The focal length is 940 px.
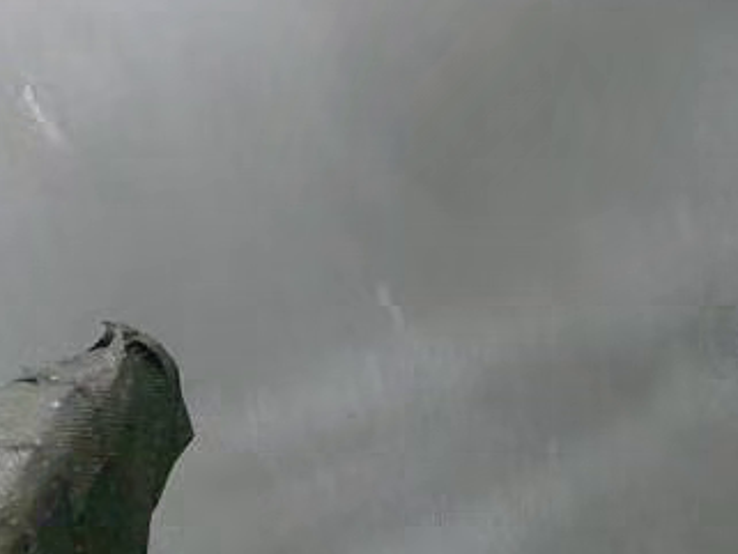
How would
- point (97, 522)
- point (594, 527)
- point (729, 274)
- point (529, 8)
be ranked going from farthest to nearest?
point (529, 8) > point (729, 274) > point (594, 527) > point (97, 522)

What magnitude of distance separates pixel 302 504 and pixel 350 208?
0.218 feet

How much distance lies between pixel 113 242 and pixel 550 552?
0.106 m

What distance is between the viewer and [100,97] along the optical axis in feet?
0.709

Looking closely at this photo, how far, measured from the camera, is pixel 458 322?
0.191 metres

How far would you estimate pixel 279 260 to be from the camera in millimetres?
196

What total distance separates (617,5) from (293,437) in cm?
14.9

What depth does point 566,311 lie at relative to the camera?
0.636 ft

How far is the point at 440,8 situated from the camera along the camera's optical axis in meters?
0.241

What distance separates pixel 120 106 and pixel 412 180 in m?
0.068

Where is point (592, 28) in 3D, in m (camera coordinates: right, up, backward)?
(0.058, 0.065, -0.242)

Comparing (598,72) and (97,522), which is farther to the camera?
(598,72)

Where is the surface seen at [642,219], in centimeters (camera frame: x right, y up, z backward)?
(6.1, 1.3, -20.7)

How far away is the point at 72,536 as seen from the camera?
0.251ft

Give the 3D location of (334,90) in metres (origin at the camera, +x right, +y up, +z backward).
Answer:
(-0.008, 0.044, -0.223)

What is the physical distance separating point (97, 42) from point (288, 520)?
125 millimetres

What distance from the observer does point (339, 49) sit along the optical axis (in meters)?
0.230

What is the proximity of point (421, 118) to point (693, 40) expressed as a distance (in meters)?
0.080

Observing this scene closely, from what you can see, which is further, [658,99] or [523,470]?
[658,99]

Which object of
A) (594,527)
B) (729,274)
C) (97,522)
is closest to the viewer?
(97,522)

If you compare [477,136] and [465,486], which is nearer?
[465,486]

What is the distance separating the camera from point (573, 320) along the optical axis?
0.631ft

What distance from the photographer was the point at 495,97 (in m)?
0.226
